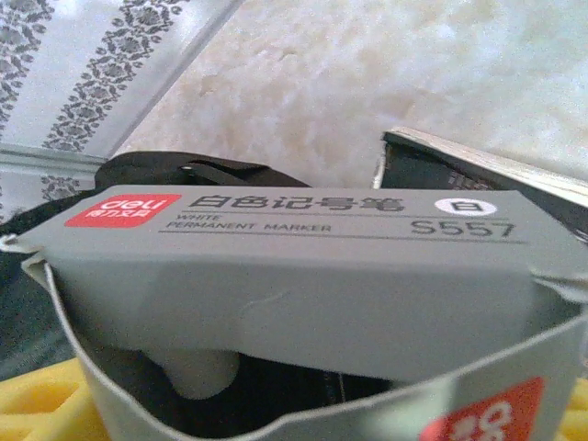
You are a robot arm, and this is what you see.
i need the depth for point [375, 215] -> It's roughly 7.5 cm from the lens.
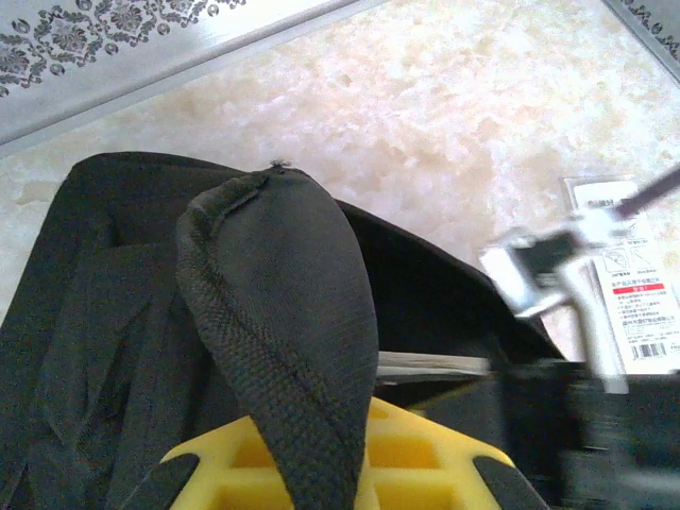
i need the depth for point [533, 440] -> It's roughly 16.3 cm from the lens.
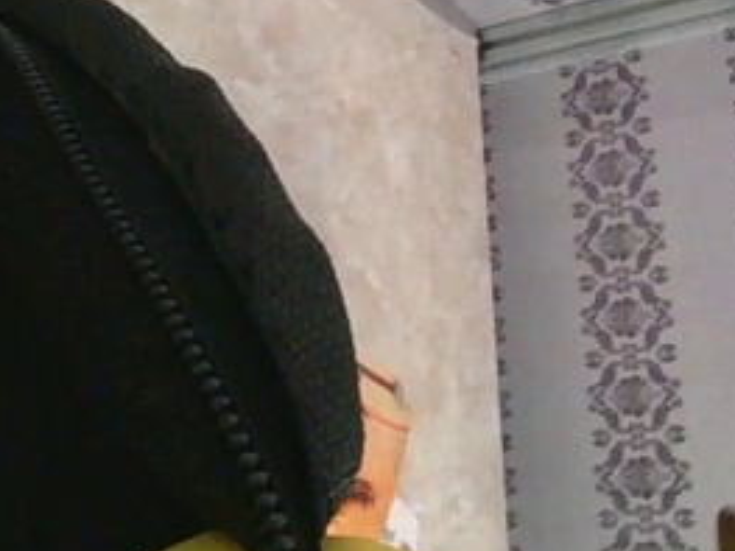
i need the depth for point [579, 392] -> It's roughly 87.5 cm from the lens.
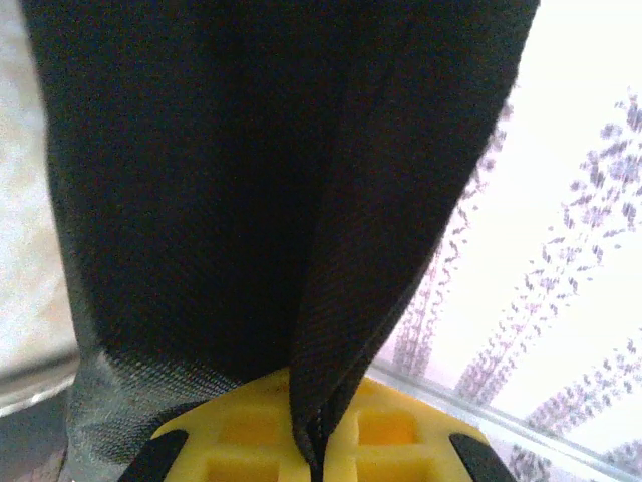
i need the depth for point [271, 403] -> It's roughly 7.4 cm from the lens.
